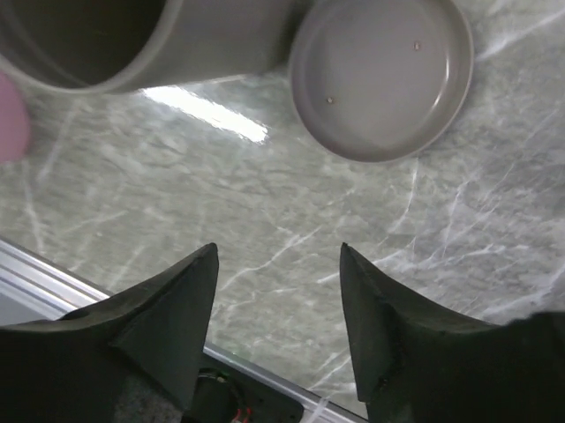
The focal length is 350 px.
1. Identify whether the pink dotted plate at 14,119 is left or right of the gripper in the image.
left
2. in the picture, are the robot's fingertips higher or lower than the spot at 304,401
higher
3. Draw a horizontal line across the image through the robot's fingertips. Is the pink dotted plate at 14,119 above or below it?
above
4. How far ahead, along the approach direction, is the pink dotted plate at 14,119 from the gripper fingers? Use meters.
around 0.204 meters
